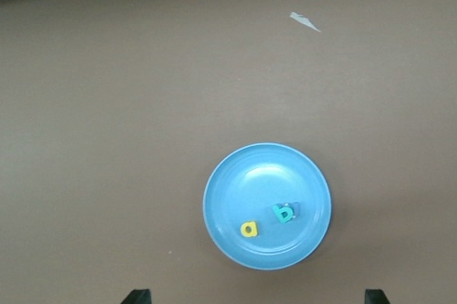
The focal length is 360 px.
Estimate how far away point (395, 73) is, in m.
0.56
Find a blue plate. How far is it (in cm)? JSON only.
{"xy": [262, 176], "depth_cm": 56.9}
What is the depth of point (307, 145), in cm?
57.2
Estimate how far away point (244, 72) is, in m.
0.57
